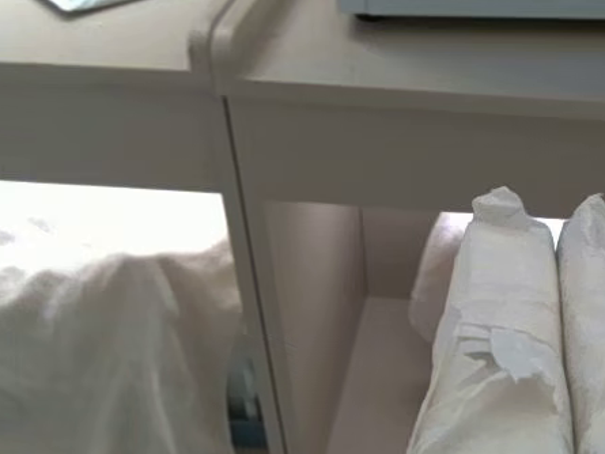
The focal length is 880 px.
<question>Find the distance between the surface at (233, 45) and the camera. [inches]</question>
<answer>24.7</answer>
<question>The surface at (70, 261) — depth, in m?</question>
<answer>0.972</answer>
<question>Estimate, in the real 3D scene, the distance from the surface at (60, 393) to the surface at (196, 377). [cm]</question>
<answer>14.8</answer>
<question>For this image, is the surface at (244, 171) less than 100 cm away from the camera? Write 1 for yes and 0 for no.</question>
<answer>1</answer>
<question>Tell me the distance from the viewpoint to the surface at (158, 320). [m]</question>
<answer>0.928</answer>
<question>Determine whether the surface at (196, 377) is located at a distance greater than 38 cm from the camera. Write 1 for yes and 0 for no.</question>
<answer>1</answer>
